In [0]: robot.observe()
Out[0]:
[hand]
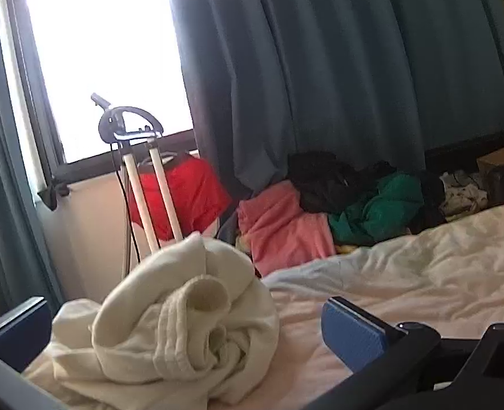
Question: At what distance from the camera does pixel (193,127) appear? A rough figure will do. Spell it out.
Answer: One hundred sixty-eight centimetres.

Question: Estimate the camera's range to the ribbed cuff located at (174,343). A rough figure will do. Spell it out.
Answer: Forty-four centimetres.

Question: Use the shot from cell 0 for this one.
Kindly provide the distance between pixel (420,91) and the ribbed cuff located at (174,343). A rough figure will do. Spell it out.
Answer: One hundred sixty-four centimetres.

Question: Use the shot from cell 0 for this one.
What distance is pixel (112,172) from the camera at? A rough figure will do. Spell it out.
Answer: One hundred eighty-one centimetres.

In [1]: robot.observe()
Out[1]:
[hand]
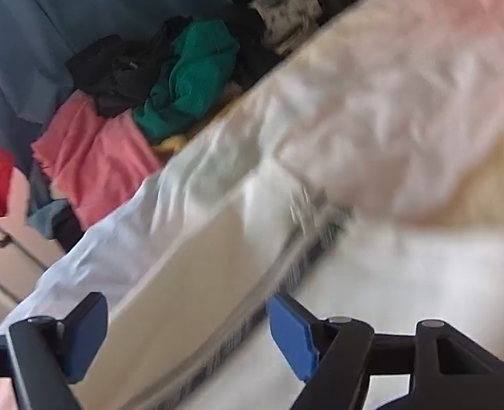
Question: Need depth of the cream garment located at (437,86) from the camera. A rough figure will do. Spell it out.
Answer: Thirty-five centimetres.

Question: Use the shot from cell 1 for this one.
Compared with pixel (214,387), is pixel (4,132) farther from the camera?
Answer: Yes.

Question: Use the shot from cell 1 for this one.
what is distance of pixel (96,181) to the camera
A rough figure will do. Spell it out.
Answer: One hundred two centimetres.

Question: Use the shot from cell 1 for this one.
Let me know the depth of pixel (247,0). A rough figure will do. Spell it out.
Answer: One hundred thirty-seven centimetres.

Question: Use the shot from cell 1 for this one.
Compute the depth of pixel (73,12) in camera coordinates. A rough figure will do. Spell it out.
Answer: One hundred twenty centimetres.

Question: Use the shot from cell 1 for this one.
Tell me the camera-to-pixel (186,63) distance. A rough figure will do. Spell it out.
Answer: Ninety-five centimetres.

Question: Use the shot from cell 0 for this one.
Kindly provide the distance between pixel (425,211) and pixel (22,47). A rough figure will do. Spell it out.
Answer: One hundred eighty-eight centimetres.

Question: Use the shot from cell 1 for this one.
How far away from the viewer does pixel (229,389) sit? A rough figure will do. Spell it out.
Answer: Twenty-five centimetres.

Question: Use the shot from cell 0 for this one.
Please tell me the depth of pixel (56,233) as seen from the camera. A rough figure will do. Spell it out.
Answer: One hundred eighty-one centimetres.

